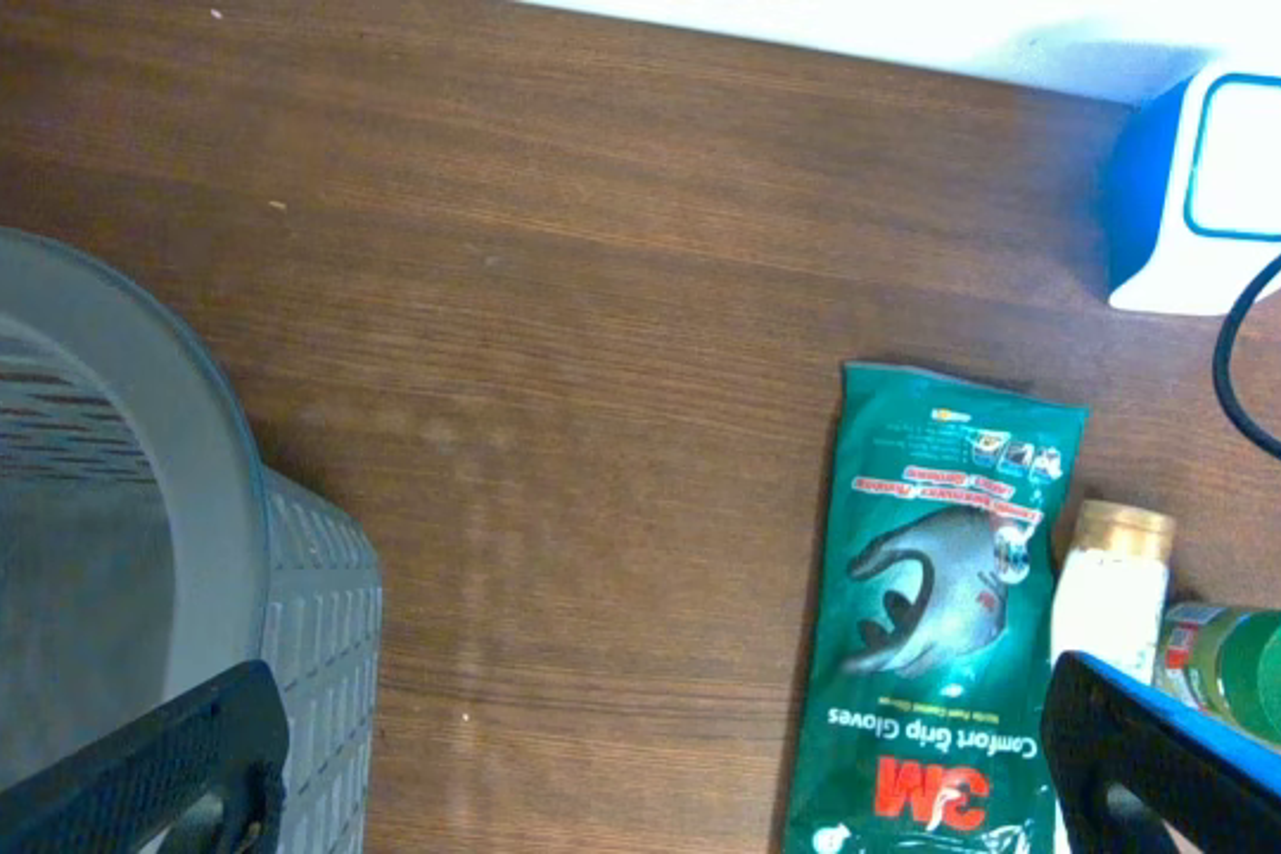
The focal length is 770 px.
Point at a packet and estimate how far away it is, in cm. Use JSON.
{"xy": [921, 779], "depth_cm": 40.4}
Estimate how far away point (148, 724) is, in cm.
7.4
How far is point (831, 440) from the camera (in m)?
0.453
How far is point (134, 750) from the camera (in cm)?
6.9
